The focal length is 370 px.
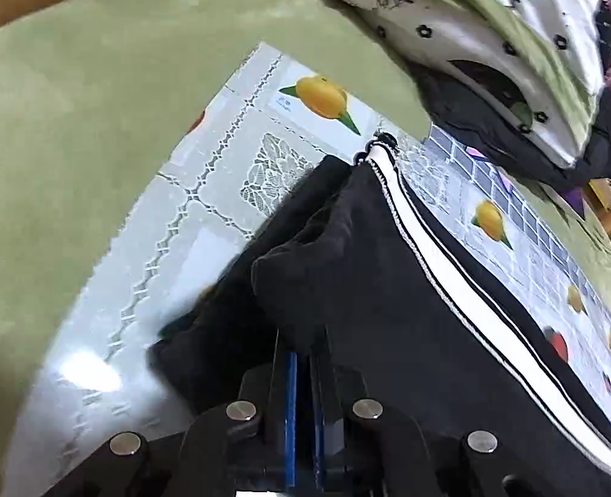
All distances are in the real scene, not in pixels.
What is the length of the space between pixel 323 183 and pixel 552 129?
525mm

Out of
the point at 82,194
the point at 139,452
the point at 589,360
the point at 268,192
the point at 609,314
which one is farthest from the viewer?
the point at 609,314

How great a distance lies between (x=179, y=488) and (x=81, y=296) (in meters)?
0.114

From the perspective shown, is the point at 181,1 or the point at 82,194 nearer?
the point at 82,194

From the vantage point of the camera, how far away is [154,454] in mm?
65

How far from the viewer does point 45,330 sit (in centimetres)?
12.1

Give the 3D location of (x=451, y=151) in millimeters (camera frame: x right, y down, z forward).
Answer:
(196, -129, 460)

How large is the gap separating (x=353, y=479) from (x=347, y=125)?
314mm

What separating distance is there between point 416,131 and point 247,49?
22.6cm

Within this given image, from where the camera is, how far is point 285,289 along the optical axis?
0.133 metres

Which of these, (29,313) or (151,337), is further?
(151,337)

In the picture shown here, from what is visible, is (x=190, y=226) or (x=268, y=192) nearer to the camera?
(x=190, y=226)

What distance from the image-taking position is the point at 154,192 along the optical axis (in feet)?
0.606

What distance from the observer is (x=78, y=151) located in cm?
16.5

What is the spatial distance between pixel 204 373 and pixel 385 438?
10.0cm

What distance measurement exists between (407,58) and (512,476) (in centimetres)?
65.1

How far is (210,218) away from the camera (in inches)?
7.86

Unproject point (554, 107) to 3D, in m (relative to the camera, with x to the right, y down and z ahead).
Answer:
(0.419, -0.234, 0.490)

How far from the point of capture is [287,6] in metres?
0.442

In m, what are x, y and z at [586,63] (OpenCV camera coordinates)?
(0.478, -0.309, 0.435)

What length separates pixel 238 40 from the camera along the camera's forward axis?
12.50 inches

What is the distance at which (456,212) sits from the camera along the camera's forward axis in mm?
370

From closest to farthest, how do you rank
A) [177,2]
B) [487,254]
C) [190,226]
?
[190,226]
[177,2]
[487,254]
